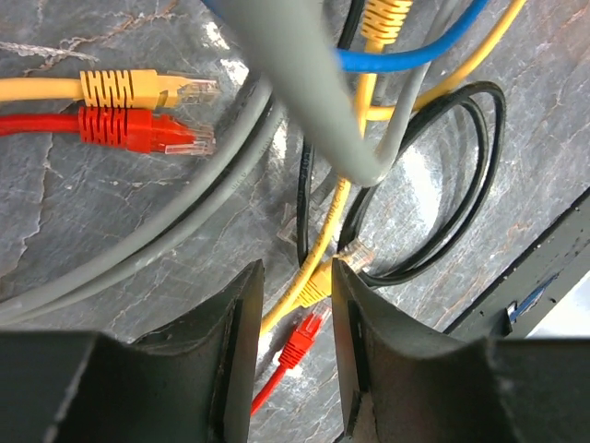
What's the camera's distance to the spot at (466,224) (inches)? ~9.6 inches
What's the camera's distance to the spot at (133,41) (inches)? ~4.8 inches
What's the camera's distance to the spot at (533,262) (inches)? ~13.0 inches
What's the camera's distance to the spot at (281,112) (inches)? ~6.0 inches
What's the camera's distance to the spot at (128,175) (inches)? ~5.4 inches
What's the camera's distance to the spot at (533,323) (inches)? ~14.9 inches
